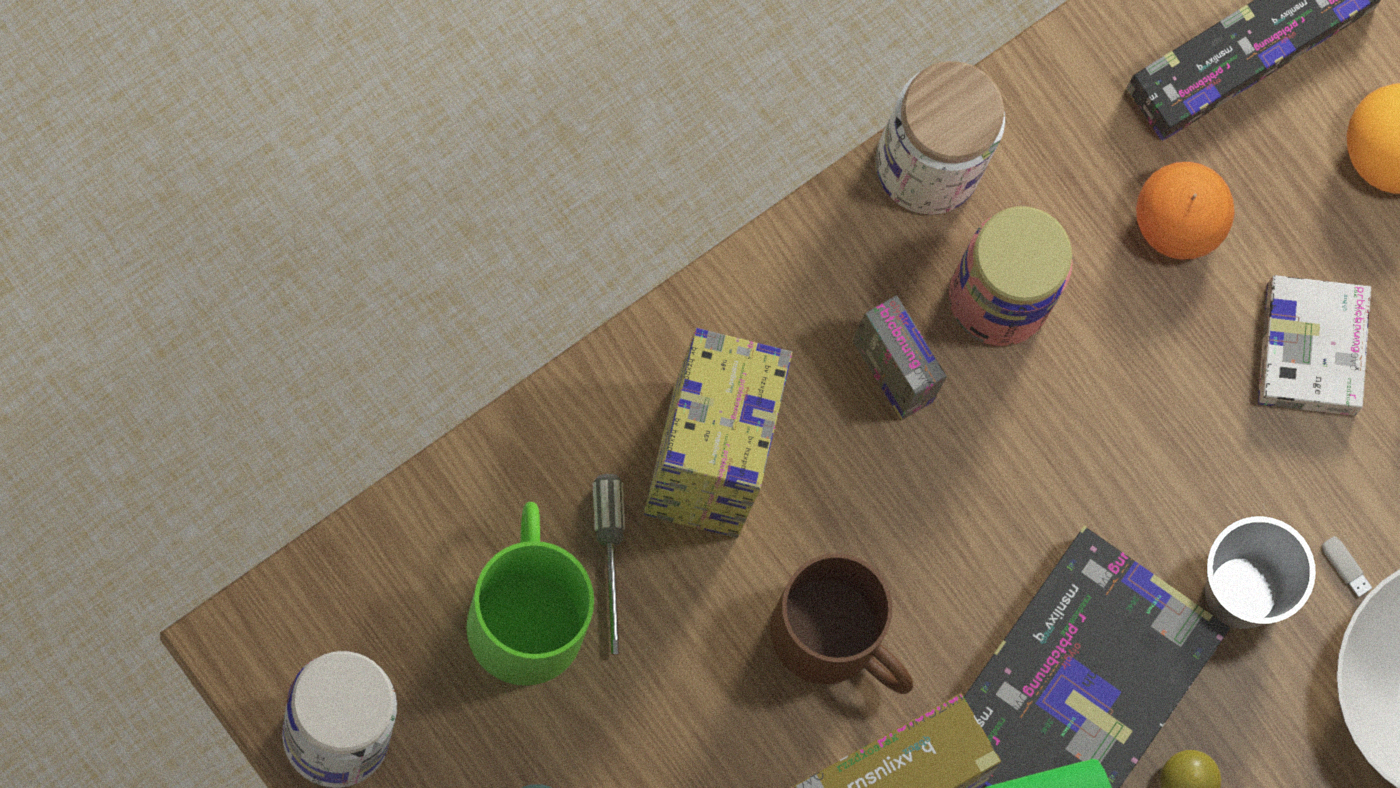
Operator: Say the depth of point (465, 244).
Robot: 538 cm
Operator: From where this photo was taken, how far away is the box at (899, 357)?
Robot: 441 cm
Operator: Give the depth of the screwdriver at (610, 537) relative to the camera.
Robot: 442 cm
